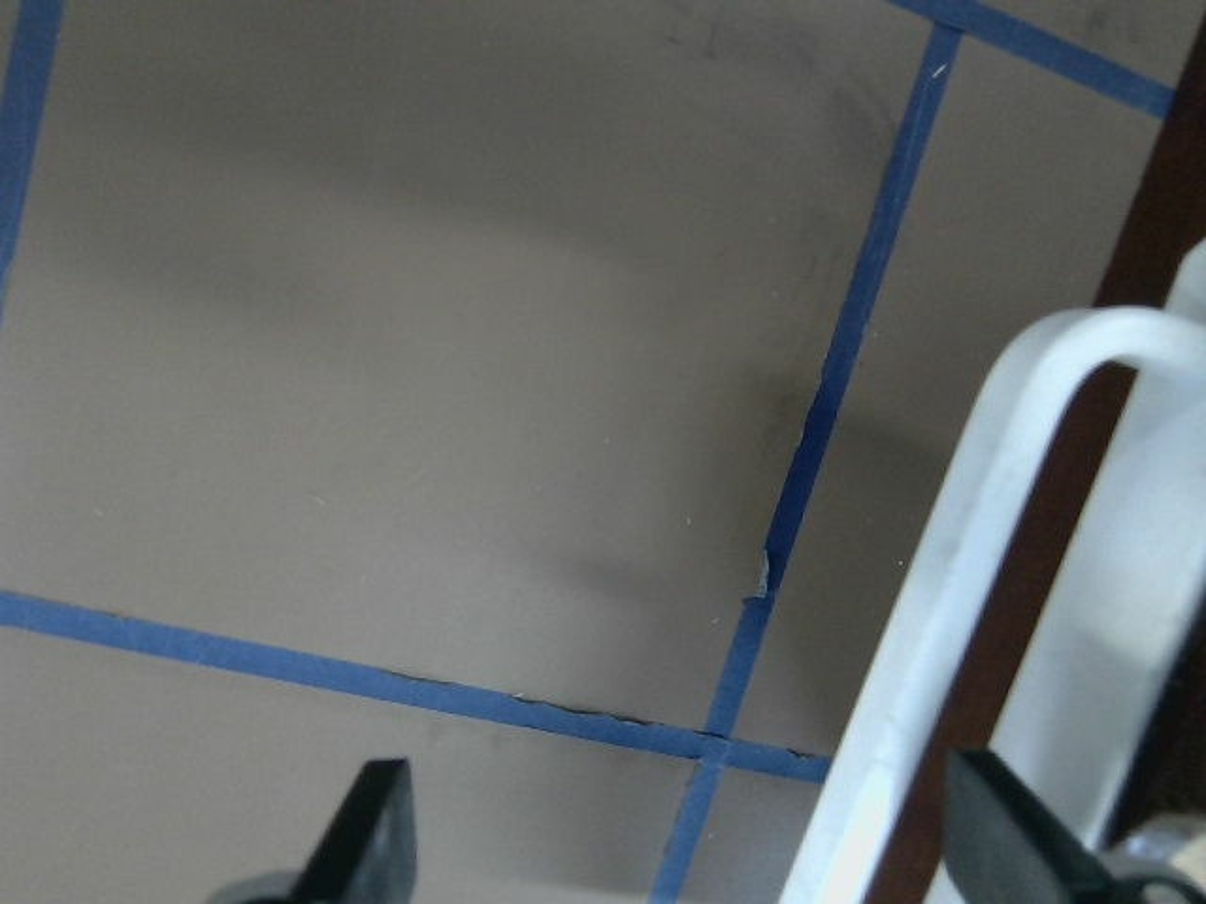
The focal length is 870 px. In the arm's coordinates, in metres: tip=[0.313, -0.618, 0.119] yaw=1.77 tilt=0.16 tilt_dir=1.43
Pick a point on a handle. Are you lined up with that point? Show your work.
Handle: at (943, 624)
Where the gripper would land: (589, 583)
Error right in the picture ≈ 0.037 m
Error up in the picture ≈ 0.035 m (measured parallel to the ground, though from here the point appears below the landing spot)
Picture right, in the arm's axes = (cos(yaw), sin(yaw)) = (cos(1.77), sin(1.77)) = (-0.198, 0.980)
Picture up, in the arm's axes = (-sin(yaw), cos(yaw)) = (-0.980, -0.198)
Move = error right × picture right + error up × picture up = 0.037 × (-0.198, 0.980) + 0.035 × (-0.980, -0.198) = (-0.042, 0.029) m
Target = tip + move = (0.313, -0.618) + (-0.042, 0.029) = (0.271, -0.589) m
Length of the move = √((-0.042)² + 0.029²) = 0.051 m
Lined up (within 0.02 m)? 0.051 ≥ 0.02, so no
